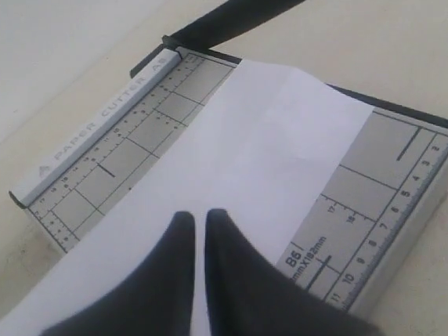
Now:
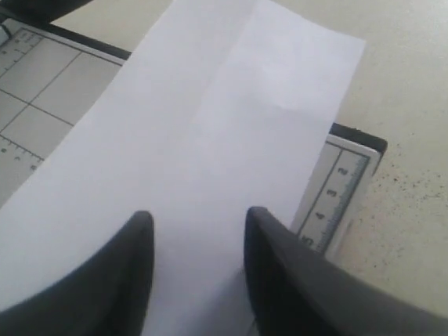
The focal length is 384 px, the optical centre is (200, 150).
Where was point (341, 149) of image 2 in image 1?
[435, 133]
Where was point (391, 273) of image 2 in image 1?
out of view
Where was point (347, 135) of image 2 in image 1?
[439, 123]
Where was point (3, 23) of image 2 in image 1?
[176, 50]
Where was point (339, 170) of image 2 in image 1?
[433, 148]
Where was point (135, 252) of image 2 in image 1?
on the gripper
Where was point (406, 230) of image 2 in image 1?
out of view
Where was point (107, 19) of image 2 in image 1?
[243, 44]
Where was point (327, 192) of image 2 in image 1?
[421, 161]
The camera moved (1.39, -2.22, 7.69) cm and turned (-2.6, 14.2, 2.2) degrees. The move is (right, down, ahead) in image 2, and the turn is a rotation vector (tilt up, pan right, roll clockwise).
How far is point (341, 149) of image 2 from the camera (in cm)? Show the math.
In image 1: (435, 133)
Lens distortion: small
With the camera's turn undone = (435, 133) rotated by (2.6, -14.2, -2.2) degrees = (319, 112)
Parallax in y = 112 - 149 = -37 px
Pixels from centre = 112 - 150 = -38 px
Depth = (focal length * move down - pixels from centre * move ahead) / parallax = (384 * (-2.22) - (-38) * 7.69) / (-37) = (-852.48 - (-292.22)) / (-37) = -560.26 / (-37) = 15.1 cm
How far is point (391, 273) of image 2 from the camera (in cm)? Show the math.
In image 1: out of view, so can't triangulate
Estimated depth ≈ 15.2 cm
